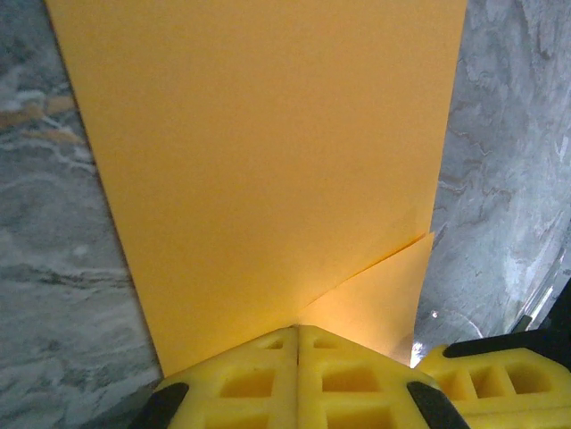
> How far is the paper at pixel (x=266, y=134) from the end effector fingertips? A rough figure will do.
approximately 0.06 metres
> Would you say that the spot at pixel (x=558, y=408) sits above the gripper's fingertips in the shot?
no
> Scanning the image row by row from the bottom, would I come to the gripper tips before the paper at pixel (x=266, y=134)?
yes
